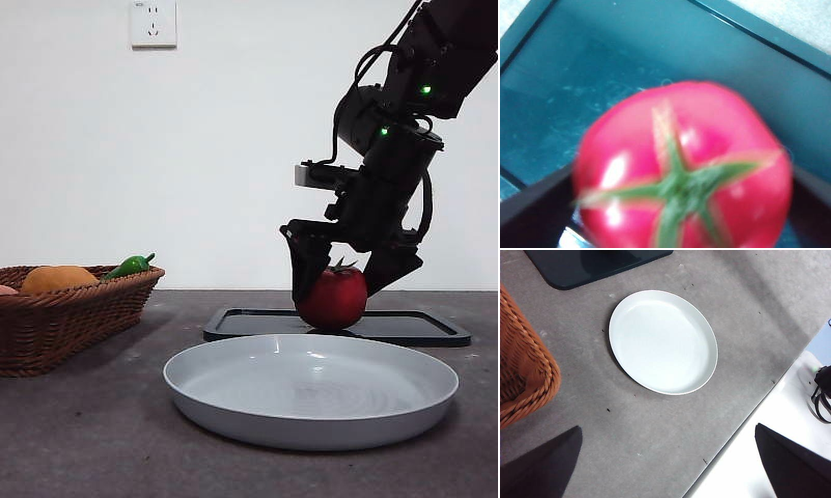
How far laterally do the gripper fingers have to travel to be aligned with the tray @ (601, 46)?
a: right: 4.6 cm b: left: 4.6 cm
b

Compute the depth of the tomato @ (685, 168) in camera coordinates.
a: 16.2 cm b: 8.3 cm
b

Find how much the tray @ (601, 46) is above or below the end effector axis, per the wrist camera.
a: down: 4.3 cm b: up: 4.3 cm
b

